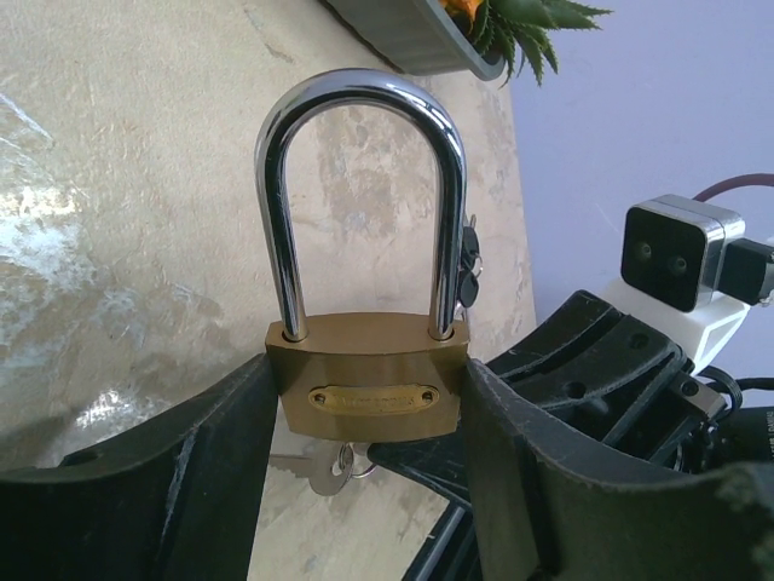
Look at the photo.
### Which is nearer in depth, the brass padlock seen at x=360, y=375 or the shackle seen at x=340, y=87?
The shackle.

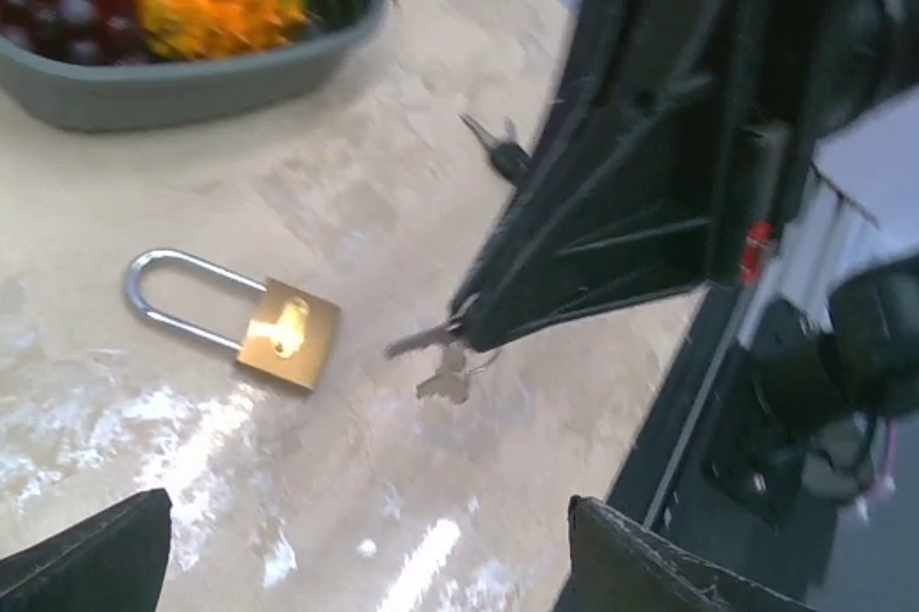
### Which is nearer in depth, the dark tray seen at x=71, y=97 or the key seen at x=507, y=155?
The dark tray.

